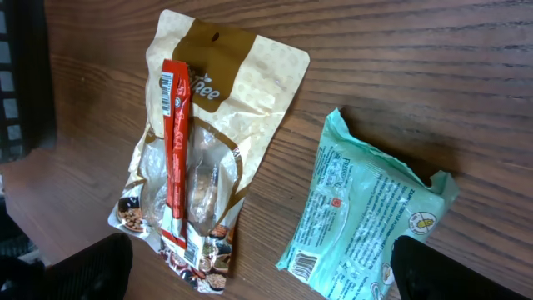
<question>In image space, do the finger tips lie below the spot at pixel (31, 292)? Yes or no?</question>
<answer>No.</answer>
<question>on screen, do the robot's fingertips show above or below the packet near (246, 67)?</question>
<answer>Below.</answer>
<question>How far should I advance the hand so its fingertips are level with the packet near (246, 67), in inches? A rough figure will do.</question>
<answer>Roughly 5 in.</answer>
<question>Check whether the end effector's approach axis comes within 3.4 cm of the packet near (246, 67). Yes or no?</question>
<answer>No</answer>
